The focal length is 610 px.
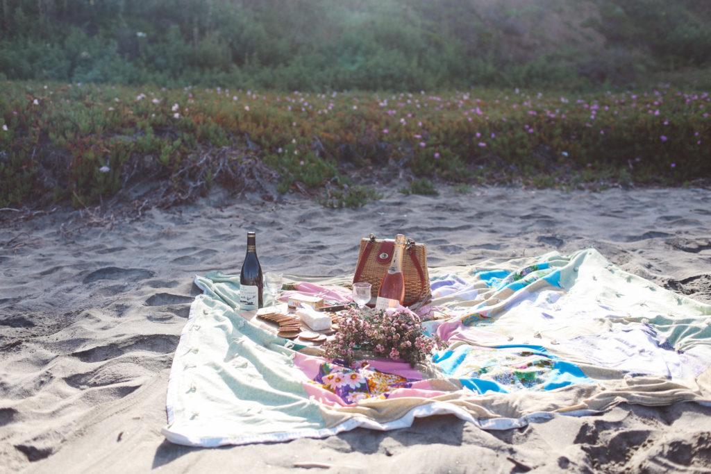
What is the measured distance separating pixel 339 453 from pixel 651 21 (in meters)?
20.7

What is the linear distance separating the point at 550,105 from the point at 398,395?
9.18 m

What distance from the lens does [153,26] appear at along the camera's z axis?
13844mm

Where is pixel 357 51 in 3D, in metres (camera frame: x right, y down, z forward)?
(0.06, -4.34, 14.21)

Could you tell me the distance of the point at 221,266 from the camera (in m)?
5.23

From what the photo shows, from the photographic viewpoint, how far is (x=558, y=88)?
13555 millimetres

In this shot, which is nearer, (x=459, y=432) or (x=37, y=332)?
(x=459, y=432)

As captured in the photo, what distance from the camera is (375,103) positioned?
10195mm

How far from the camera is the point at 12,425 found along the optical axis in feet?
8.74

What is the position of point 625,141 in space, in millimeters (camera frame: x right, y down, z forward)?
(4264, -1500, 9570)

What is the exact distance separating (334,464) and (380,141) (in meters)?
6.85

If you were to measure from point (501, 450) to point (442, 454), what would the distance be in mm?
262

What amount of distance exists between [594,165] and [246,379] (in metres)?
7.86

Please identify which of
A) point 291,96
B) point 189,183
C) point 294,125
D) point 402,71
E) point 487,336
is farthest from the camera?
point 402,71

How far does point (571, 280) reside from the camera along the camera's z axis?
455 cm

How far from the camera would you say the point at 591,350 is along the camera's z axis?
3.28 m

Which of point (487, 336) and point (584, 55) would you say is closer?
point (487, 336)

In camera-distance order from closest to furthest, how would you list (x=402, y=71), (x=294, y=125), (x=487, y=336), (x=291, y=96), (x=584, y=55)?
(x=487, y=336)
(x=294, y=125)
(x=291, y=96)
(x=402, y=71)
(x=584, y=55)

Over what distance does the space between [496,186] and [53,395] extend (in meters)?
6.72

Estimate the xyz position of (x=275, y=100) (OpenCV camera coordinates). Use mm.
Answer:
(-1287, -2196, 9742)

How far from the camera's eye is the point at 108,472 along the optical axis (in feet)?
7.27

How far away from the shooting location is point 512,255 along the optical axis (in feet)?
18.4
